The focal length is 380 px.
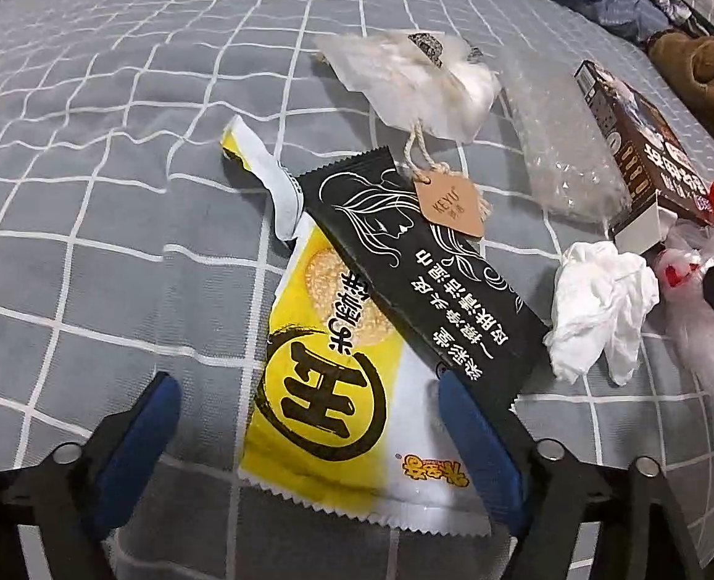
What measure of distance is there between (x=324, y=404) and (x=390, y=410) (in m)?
0.023

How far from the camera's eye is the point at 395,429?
0.112 m

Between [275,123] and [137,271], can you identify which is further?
[275,123]

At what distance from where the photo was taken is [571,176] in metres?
0.171

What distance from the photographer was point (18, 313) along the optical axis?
107mm

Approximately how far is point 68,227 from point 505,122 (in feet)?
0.853

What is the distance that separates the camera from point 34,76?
0.181 meters

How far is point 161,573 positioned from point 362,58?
0.799 feet

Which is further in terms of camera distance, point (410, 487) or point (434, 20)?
point (434, 20)

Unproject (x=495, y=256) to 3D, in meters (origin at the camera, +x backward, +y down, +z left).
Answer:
(-0.170, -0.015, -0.066)

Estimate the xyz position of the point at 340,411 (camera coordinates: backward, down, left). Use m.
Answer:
(-0.106, 0.035, 0.004)

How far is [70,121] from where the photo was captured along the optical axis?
0.533 ft

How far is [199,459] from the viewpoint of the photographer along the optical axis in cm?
10.1

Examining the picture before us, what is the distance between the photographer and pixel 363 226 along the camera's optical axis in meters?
0.146

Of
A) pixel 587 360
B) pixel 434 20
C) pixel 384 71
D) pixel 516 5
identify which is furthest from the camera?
pixel 516 5

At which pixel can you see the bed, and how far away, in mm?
[64, 245], 124 mm

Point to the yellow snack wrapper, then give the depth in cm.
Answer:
(330,398), 10.7 cm

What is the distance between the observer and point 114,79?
18.2 cm

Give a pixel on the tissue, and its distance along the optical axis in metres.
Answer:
(601, 313), 0.133 metres
